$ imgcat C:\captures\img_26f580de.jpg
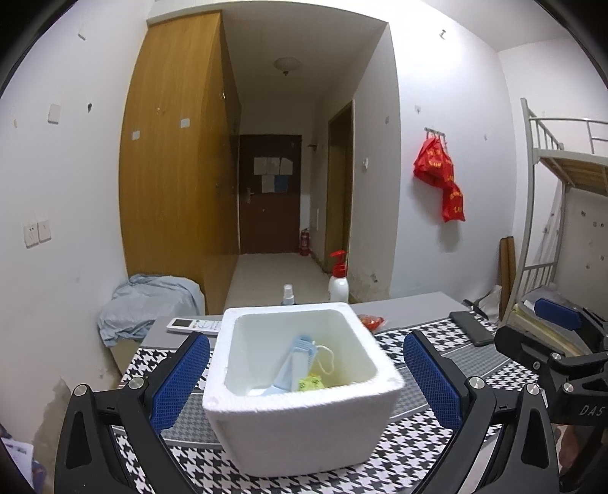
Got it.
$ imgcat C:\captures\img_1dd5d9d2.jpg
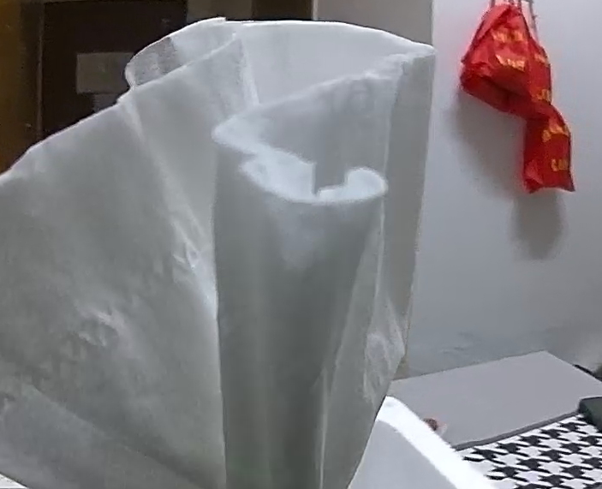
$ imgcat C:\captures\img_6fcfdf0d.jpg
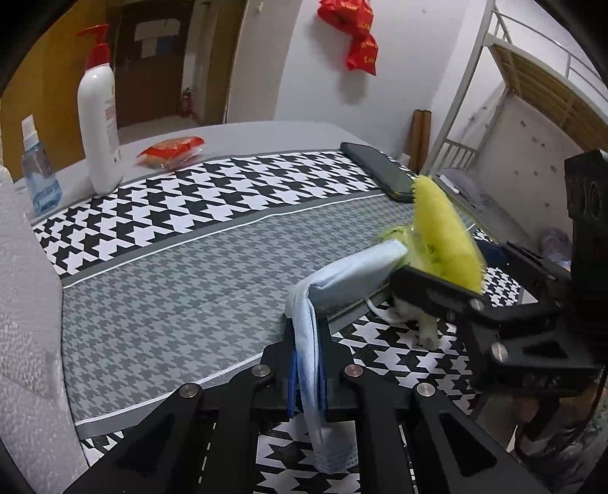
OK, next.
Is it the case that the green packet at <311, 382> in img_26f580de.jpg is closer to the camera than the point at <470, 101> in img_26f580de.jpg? Yes.
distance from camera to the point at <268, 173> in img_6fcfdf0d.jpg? 260 millimeters.
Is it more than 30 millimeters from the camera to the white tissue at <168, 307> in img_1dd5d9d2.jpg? Yes.
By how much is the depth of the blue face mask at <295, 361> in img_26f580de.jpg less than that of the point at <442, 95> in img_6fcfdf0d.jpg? 1202 millimeters.
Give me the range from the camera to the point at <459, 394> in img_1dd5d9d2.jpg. 618 millimeters.
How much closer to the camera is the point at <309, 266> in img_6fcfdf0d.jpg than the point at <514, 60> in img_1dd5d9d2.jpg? 1202 millimeters.
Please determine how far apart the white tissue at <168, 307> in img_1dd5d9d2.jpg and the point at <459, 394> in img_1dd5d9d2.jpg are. 623 millimeters.
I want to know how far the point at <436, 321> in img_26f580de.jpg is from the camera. 566 millimeters.
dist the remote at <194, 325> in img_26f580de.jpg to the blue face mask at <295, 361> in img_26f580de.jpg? 328 millimeters.
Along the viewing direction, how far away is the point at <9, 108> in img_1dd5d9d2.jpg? 2079 millimeters.
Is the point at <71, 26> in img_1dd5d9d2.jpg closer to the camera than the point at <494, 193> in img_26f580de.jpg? No.
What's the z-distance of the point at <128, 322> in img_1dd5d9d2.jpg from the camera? 59 millimeters.
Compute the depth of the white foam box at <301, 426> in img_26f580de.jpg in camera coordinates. 164 millimeters.
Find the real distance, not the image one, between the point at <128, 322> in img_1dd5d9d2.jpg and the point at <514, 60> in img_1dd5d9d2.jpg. 1565 millimeters.
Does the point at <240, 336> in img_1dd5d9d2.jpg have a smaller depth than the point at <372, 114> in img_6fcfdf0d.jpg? Yes.
